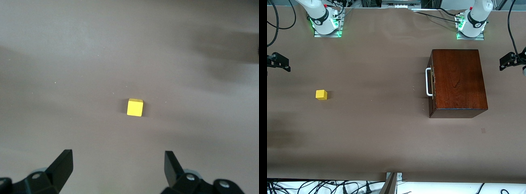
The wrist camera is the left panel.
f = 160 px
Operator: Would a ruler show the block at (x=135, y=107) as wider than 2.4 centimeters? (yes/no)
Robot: yes
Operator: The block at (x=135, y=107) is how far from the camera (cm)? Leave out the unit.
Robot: 52.6
